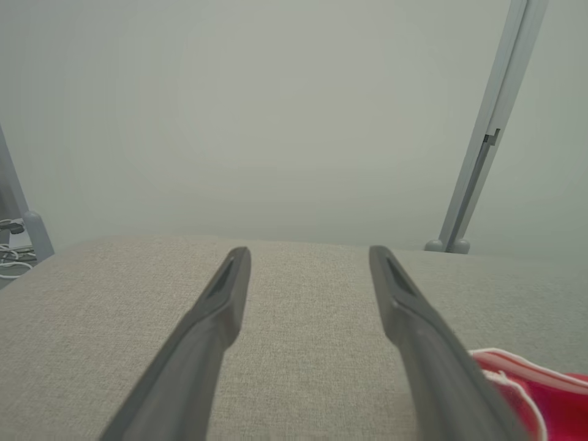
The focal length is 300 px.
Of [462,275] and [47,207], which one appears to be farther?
[47,207]

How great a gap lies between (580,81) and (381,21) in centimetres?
41.8

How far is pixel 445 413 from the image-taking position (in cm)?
5.4

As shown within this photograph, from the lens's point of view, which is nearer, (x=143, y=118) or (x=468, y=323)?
(x=468, y=323)

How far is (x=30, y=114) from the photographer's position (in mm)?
620

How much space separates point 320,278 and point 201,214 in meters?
0.452

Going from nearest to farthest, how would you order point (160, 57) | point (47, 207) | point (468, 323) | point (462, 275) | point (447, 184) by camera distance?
1. point (468, 323)
2. point (462, 275)
3. point (160, 57)
4. point (447, 184)
5. point (47, 207)

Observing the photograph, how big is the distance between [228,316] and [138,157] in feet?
2.194

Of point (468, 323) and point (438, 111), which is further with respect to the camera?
point (438, 111)

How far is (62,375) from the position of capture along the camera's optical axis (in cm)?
21.0

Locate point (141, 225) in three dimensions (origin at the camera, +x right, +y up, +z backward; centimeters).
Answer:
(-35.3, -1.3, -71.7)

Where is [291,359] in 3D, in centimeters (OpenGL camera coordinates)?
(-0.2, -10.6, -22.3)

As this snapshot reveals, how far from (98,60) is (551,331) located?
794 mm

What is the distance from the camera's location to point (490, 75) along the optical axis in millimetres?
546

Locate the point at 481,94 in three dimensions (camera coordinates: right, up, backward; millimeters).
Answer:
(366, 249, -560)

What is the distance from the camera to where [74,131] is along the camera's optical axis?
2.077 feet

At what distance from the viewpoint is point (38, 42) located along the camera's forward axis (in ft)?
1.846

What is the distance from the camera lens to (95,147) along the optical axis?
25.39 inches

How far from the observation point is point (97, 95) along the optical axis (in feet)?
1.975

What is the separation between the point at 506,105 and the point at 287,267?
0.571m

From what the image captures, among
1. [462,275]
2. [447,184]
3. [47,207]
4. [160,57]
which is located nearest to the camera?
[462,275]

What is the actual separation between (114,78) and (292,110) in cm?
34.0

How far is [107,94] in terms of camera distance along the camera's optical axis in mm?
599
